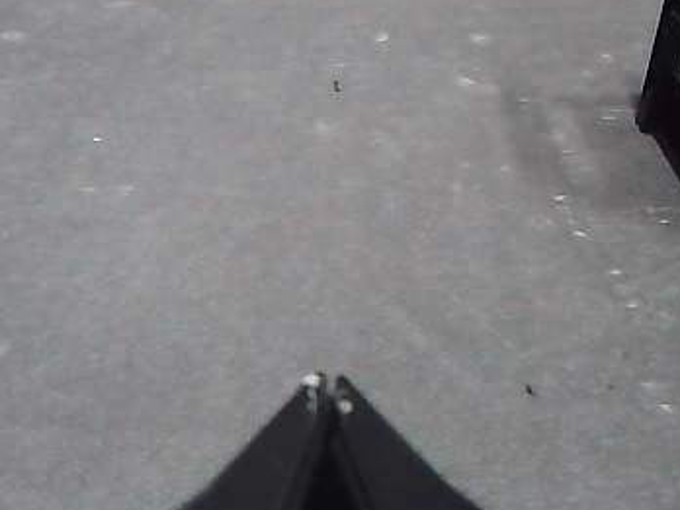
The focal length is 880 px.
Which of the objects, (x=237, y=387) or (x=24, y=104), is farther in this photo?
(x=24, y=104)

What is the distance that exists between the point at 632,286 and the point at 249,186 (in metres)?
0.176

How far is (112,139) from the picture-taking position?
45.3cm

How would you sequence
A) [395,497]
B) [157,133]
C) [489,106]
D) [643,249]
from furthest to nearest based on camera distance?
[489,106] → [157,133] → [643,249] → [395,497]

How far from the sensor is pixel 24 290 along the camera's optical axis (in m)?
0.349

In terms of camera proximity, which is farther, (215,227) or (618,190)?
(618,190)

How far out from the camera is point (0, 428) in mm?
289

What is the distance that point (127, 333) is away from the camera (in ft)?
1.079

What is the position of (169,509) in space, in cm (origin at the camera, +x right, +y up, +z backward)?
(-5.1, -7.5, -26.5)

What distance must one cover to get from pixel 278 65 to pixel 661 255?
0.859 ft

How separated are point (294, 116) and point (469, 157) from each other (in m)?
0.100

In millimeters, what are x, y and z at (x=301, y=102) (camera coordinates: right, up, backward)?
(-21, 86, -495)

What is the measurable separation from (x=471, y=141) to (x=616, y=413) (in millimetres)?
197

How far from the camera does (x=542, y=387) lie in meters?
0.311

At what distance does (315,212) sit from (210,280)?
68 millimetres

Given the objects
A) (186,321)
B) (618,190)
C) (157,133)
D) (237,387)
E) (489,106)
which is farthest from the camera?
(489,106)

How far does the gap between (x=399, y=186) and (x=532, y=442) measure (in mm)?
164

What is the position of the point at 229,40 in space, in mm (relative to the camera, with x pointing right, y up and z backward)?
(-71, 139, -569)

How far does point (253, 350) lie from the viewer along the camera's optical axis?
32.2cm

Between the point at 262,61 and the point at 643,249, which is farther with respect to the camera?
the point at 262,61

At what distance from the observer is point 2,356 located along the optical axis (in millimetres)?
317

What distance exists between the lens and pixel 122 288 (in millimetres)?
351

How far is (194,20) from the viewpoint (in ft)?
1.964
